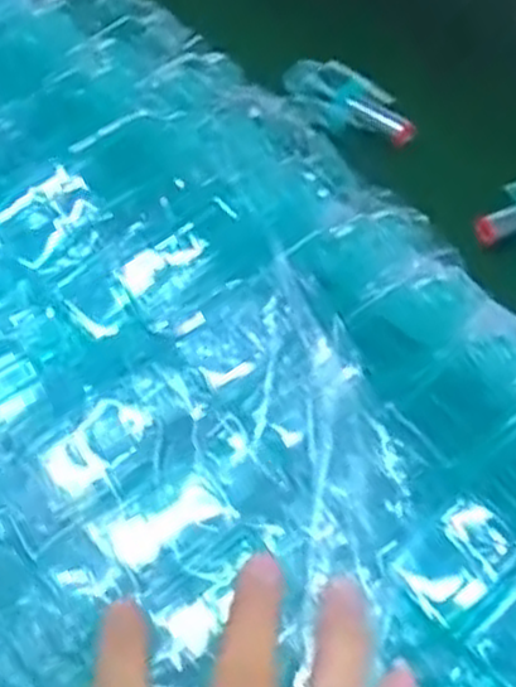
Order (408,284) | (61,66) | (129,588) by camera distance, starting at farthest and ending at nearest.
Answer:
1. (61,66)
2. (408,284)
3. (129,588)

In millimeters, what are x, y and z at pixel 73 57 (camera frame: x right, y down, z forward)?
(-90, -140, 456)

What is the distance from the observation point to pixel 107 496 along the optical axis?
35.3cm

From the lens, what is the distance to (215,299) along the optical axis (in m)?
0.388

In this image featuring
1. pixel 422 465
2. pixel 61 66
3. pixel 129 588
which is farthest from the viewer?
pixel 61 66

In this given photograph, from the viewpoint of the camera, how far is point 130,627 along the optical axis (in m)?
0.299

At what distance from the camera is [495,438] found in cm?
37.0

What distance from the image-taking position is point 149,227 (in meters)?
0.394

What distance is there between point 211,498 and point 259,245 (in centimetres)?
11.1

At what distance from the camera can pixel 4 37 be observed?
1.518 feet

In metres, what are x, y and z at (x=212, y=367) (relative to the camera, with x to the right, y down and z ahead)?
(-0.019, 0.010, 0.383)

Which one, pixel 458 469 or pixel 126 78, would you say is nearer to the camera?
pixel 458 469

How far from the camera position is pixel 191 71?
481 mm

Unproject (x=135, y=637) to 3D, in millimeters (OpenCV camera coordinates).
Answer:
(-39, 94, 295)

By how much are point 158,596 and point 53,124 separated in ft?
0.735

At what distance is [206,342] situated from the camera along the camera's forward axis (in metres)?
0.385

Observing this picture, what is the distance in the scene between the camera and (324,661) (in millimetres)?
287

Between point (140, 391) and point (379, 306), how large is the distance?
109 millimetres

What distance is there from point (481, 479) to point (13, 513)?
0.180 metres

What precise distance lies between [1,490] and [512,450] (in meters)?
0.197

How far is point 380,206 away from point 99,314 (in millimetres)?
160

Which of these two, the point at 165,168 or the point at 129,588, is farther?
the point at 165,168
